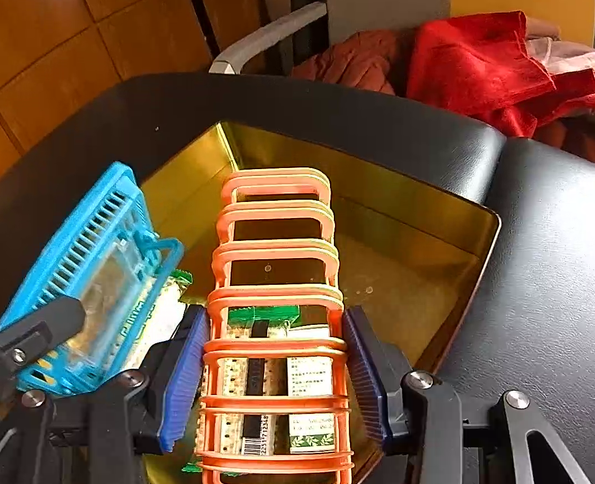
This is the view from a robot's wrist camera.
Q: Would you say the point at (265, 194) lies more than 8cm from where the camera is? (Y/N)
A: Y
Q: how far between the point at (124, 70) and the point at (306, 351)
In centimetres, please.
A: 111.3cm
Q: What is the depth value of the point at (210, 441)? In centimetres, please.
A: 9.8cm
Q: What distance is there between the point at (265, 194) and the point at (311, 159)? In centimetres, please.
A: 14.4cm
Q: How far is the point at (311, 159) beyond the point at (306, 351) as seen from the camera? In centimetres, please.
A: 18.0cm
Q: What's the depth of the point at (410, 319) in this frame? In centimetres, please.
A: 21.6cm
